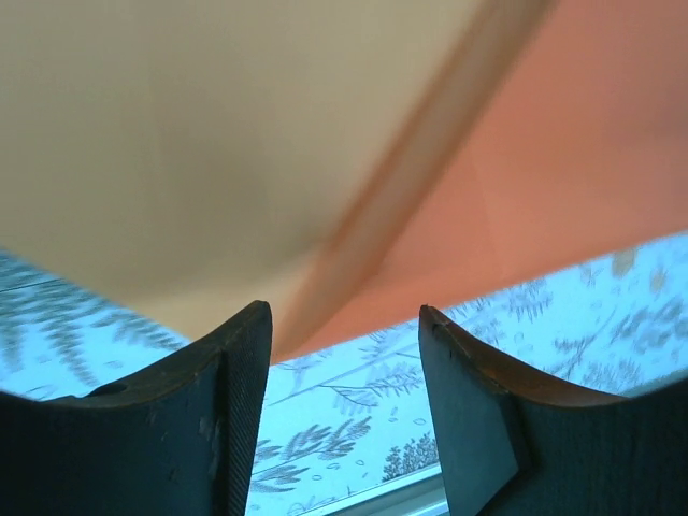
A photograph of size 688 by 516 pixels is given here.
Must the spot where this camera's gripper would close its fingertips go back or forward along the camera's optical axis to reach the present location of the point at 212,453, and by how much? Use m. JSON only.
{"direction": "back", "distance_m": 0.062}

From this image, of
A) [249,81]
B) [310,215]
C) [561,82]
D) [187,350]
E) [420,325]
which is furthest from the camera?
[561,82]

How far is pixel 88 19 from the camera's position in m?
0.143

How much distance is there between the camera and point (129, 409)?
5.6cm

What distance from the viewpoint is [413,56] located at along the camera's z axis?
0.596 ft

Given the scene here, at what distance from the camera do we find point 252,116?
168mm

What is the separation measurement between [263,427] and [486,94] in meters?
0.193

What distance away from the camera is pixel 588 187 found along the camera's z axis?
0.233 metres

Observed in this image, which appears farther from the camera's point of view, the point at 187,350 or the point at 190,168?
the point at 190,168

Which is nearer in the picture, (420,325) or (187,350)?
(187,350)

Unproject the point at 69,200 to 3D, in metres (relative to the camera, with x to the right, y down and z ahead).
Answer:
(-0.101, -0.022, 0.156)

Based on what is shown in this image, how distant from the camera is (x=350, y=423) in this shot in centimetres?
22.3

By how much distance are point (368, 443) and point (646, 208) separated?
0.216 m

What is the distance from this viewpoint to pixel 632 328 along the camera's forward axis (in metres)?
0.276

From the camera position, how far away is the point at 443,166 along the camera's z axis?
20.1 cm

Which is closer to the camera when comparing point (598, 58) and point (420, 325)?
point (420, 325)

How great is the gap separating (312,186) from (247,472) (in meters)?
0.113

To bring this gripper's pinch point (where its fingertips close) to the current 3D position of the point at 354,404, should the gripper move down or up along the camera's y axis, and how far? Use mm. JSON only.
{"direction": "down", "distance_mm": 58}

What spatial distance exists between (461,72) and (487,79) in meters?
0.015

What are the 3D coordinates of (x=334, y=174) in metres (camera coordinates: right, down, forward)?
(-0.002, -0.037, 0.185)

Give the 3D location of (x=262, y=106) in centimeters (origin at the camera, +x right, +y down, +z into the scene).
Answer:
(-3.1, -6.1, 16.8)

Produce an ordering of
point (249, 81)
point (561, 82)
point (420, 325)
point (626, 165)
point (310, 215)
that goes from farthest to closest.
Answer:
1. point (626, 165)
2. point (561, 82)
3. point (310, 215)
4. point (249, 81)
5. point (420, 325)

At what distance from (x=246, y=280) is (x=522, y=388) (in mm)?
133

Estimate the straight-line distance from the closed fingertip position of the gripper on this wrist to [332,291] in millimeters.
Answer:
51

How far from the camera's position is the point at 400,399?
23.0cm

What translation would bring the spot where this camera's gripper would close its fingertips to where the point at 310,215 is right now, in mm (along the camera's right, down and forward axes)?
(-14, -38, 37)

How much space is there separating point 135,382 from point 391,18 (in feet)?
0.549
